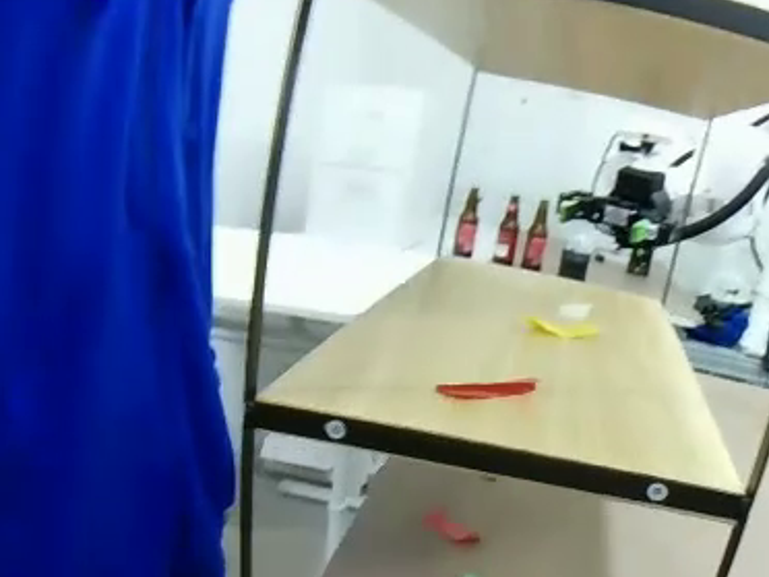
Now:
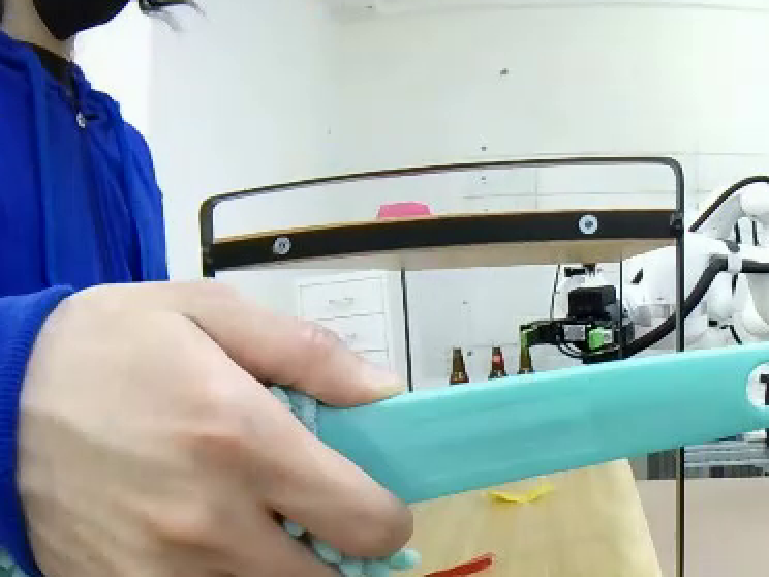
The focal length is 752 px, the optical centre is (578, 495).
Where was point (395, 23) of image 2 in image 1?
out of view
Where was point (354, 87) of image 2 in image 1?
out of view
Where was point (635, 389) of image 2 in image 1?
moved
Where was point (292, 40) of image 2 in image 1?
out of view
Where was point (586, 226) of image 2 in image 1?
out of view
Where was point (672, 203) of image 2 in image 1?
out of view
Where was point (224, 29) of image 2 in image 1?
out of view
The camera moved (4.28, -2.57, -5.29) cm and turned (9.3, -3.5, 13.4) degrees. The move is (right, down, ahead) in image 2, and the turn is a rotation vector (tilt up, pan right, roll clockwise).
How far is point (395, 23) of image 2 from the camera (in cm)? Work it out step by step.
Match in image 1: out of view, so can't triangulate
Depth ≈ 336.8 cm
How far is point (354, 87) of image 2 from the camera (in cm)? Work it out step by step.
Match in image 1: out of view, so can't triangulate
Depth ≈ 345.8 cm
